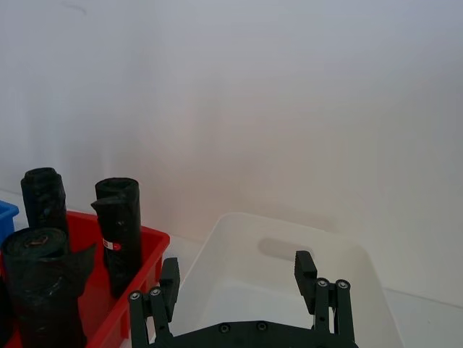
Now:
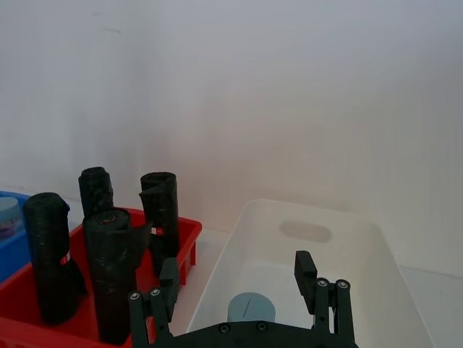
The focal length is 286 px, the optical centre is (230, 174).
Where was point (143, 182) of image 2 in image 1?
[98, 189]
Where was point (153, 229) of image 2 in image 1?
[109, 244]
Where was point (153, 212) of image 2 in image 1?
[108, 225]
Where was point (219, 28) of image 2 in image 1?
[200, 13]
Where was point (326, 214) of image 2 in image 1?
[310, 233]
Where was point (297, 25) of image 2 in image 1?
[289, 15]
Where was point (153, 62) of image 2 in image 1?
[123, 48]
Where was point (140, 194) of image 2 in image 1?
[93, 204]
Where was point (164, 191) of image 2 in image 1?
[123, 201]
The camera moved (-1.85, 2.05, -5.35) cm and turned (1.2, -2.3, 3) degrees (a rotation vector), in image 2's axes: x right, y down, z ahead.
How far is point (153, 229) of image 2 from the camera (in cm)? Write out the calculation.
In image 1: (109, 244)
Lens distortion: small
Without the rotation = (109, 244) rotated by (-1.2, 2.3, -3) degrees = (126, 255)
Disparity in x = 126 - 153 = -27 px
Pixels from centre = 126 - 230 = -104 px
Depth = (focal length · move right - pixels from centre · move ahead) / disparity = (286 · (-1.85) - (-104) · (-5.35)) / (-27) = (-529.1 - 556.4) / (-27) = -1085.5 / (-27) = 40.2 cm
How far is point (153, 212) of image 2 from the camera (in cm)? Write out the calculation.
In image 1: (108, 225)
Lens distortion: small
Without the rotation = (108, 225) rotated by (-1.2, 2.3, -3) degrees = (124, 236)
Disparity in x = 124 - 153 = -29 px
Pixels from centre = 124 - 230 = -106 px
Depth = (focal length · move right - pixels from centre · move ahead) / disparity = (286 · (-1.85) - (-106) · (-5.35)) / (-29) = (-529.1 - 567.1) / (-29) = -1096.2 / (-29) = 37.8 cm
